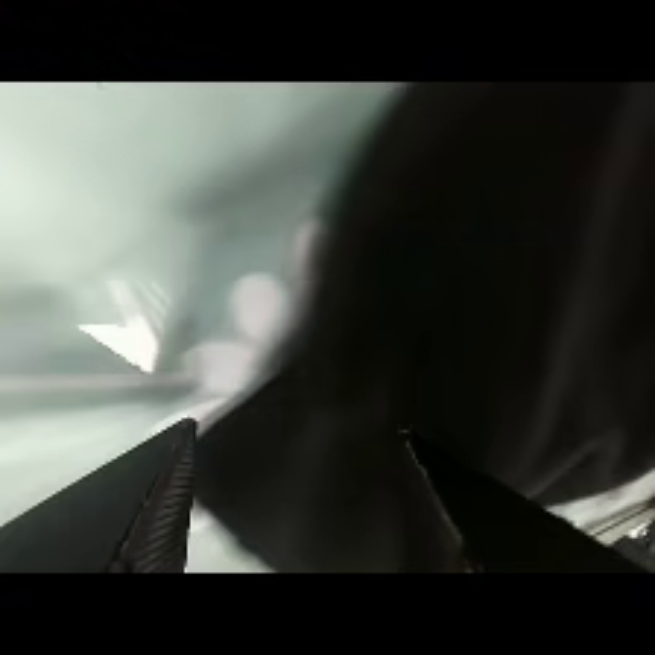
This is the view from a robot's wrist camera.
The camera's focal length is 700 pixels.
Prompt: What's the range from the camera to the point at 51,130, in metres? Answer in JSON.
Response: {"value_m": 0.118}

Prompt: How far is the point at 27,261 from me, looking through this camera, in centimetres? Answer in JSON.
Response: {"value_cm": 13.0}

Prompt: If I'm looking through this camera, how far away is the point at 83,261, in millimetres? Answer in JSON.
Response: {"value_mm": 138}

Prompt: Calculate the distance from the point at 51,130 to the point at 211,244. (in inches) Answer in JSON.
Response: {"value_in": 1.8}

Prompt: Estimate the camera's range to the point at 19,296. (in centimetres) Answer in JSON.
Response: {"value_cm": 13.4}

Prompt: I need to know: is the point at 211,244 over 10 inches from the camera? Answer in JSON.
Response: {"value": false}

